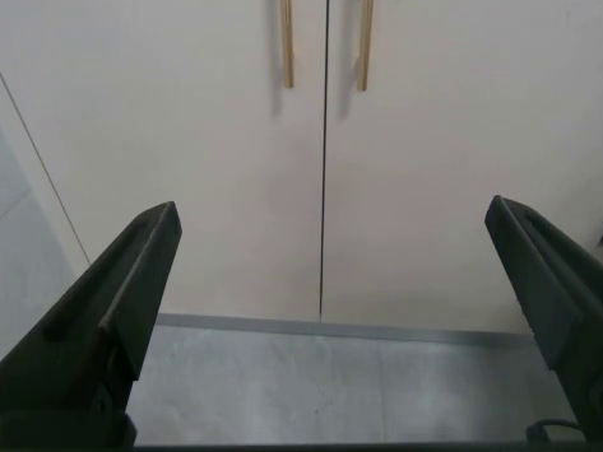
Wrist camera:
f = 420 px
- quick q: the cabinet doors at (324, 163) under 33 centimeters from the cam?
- no
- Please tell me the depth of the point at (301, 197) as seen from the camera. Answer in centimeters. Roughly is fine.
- about 57 centimeters
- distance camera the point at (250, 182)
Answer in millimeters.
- about 563 millimeters
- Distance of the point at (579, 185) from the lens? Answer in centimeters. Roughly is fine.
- about 52 centimeters
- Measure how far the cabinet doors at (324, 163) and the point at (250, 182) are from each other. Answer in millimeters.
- about 104 millimeters
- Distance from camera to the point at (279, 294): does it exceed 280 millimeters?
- yes
